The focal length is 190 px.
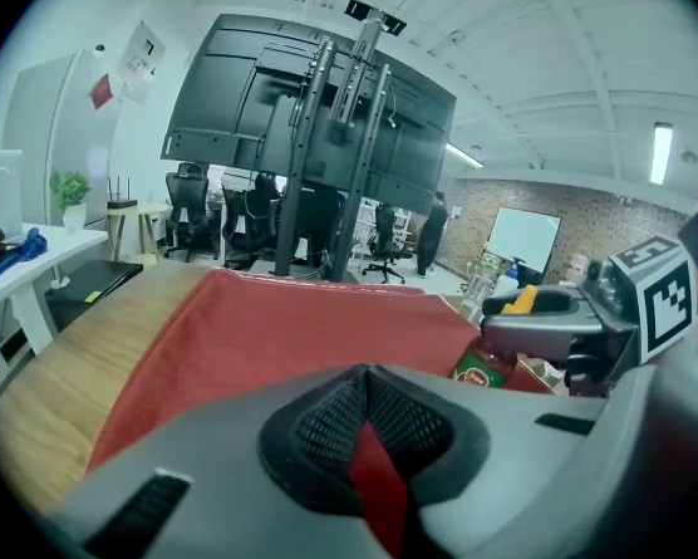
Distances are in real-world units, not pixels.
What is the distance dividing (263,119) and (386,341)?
0.831 m

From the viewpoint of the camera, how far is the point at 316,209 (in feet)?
4.497

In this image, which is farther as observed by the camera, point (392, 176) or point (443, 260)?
point (443, 260)

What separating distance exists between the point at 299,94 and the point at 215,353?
824 mm

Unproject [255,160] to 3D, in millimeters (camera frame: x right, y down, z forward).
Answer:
(-352, -430, 588)

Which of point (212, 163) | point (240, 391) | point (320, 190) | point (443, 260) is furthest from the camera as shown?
point (443, 260)

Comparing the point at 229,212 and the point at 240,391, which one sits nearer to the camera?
the point at 240,391

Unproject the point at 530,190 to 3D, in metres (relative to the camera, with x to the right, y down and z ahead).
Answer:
(3.773, -1.825, 2.691)

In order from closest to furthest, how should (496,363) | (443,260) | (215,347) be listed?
(496,363) < (215,347) < (443,260)

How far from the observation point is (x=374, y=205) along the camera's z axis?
3.039m

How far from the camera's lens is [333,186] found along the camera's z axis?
686mm

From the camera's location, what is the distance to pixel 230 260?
223.1 centimetres

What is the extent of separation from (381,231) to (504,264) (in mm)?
2542

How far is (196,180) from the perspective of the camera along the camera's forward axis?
1.660m

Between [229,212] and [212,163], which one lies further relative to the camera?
[229,212]

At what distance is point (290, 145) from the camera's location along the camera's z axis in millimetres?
580

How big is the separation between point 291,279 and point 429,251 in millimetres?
4332

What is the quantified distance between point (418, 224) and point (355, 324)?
4.897 meters

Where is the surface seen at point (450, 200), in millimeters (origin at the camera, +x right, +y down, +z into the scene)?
(2993, -2346, 4878)

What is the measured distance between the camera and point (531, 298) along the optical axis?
0.459 ft

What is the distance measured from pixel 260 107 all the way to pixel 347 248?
0.644m

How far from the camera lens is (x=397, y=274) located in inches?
122.30

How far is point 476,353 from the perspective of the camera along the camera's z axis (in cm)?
15.2
